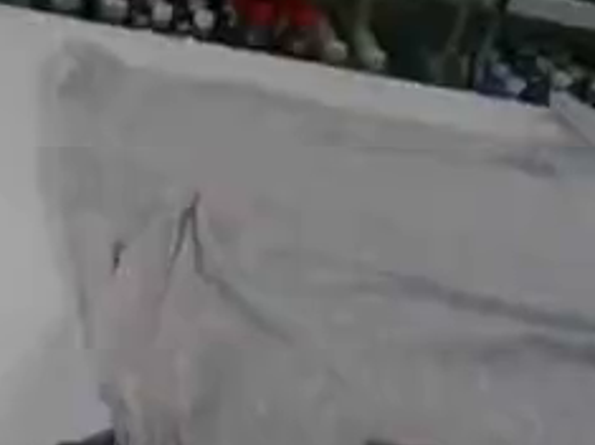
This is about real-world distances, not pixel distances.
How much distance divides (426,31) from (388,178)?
3.252ft

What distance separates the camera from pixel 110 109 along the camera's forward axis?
0.413 meters

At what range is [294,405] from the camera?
0.263 meters

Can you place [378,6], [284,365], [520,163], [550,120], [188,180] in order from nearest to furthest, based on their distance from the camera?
[284,365] < [188,180] < [520,163] < [550,120] < [378,6]

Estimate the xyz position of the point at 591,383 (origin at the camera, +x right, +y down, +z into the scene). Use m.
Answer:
(0.108, 0.060, 0.322)

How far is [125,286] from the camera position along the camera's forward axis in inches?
11.31

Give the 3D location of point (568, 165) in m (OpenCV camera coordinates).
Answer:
(0.162, -0.034, 0.531)

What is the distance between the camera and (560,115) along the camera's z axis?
60.9cm

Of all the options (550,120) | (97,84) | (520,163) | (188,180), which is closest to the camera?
(188,180)

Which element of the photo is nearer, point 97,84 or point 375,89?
point 97,84

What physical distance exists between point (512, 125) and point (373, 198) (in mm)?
203

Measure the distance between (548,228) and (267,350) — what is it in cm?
21.6

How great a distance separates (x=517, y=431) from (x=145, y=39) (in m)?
0.341

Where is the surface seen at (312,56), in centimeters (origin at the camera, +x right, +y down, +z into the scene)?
(2.0, -26.3, 136.0)

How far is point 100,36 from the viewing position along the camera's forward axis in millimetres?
500

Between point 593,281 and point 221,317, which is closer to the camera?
point 221,317

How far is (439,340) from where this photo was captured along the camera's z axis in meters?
0.319

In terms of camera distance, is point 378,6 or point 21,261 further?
point 378,6

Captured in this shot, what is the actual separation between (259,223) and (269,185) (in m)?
0.040

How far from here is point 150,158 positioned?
38.1cm

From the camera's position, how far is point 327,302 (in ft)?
1.053

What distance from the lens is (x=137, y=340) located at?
0.871ft

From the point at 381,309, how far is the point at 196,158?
0.123m
